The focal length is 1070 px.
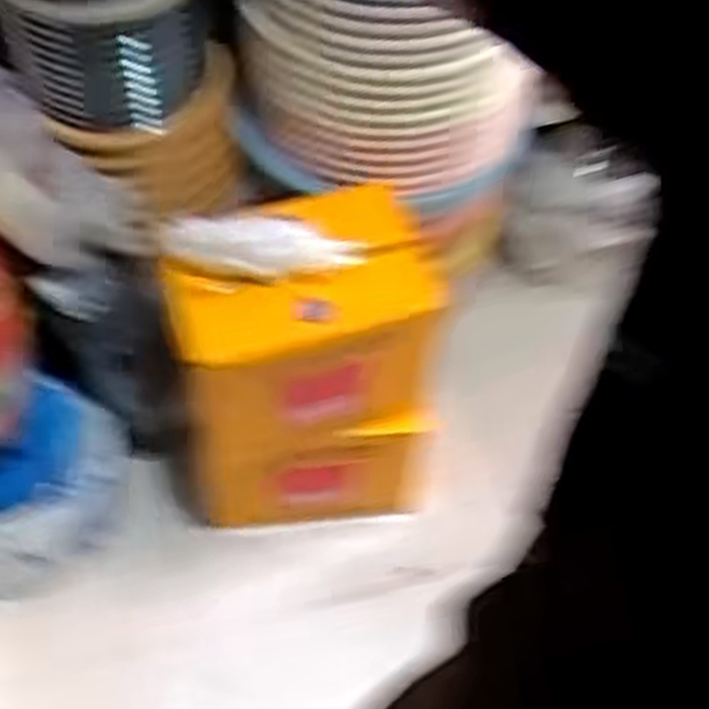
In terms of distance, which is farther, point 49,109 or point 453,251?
point 453,251

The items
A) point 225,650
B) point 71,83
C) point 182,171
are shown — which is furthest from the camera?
point 225,650

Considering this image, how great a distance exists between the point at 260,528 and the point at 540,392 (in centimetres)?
46.1

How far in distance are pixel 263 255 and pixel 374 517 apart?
526mm

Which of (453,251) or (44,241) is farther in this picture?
(453,251)

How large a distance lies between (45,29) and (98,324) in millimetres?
406

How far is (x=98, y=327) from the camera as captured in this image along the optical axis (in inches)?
56.44

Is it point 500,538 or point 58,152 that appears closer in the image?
point 58,152

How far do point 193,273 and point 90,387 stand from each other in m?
0.327

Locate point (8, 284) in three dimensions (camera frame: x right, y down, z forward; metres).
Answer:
(-0.433, -0.089, 1.322)

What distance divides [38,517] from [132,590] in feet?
0.627

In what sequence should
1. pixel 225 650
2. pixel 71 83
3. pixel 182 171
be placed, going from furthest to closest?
pixel 225 650 > pixel 182 171 > pixel 71 83

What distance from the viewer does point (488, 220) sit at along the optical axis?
1684 millimetres

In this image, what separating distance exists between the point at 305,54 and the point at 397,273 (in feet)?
0.888

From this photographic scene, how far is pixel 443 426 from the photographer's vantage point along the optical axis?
1.502 meters

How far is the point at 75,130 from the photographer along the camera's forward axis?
4.268 feet

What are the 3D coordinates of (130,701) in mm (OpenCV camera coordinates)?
(-316, 492, 1483)

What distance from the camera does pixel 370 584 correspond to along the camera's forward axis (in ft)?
5.159

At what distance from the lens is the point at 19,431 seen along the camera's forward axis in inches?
57.22

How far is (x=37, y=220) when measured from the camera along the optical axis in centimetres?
128.3

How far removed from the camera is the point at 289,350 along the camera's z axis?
1201mm

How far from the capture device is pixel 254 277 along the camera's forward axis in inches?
49.74

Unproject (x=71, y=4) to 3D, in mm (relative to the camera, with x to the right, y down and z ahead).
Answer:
(-298, -368, 1126)
